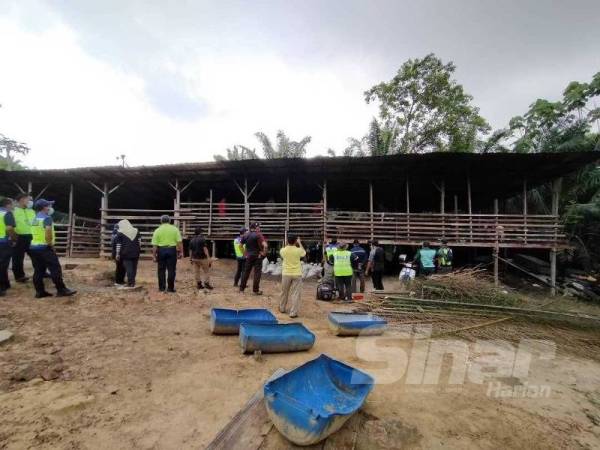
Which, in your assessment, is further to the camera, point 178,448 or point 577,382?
point 577,382

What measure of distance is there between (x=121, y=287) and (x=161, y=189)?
9.82 meters

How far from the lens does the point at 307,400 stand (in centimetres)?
313

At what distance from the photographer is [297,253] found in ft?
21.6

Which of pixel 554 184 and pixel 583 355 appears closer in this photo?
pixel 583 355

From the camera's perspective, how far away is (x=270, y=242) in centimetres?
1744

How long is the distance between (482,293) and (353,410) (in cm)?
513

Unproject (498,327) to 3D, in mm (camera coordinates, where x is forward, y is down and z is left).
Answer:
(5840, 1799, -3484)

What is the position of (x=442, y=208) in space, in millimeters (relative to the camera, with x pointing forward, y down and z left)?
(13828, -686, -5922)

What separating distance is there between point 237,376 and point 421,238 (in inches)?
447

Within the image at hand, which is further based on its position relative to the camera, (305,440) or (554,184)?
(554,184)

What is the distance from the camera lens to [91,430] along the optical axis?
8.66ft

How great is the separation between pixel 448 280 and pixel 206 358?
5043 millimetres

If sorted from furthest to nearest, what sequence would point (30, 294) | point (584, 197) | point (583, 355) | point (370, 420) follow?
point (584, 197) > point (30, 294) > point (583, 355) > point (370, 420)

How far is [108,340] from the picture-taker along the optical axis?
4.52 meters

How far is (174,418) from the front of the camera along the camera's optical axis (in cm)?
287

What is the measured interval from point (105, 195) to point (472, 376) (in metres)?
15.1

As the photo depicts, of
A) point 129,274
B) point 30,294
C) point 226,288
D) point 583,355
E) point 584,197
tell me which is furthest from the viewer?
point 584,197

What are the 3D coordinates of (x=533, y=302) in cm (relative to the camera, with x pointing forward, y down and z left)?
(680, 158, -477)

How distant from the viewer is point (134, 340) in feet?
15.1

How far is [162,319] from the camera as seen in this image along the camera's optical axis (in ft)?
18.5

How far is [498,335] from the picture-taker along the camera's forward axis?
18.4 ft

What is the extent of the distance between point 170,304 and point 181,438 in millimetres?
4209
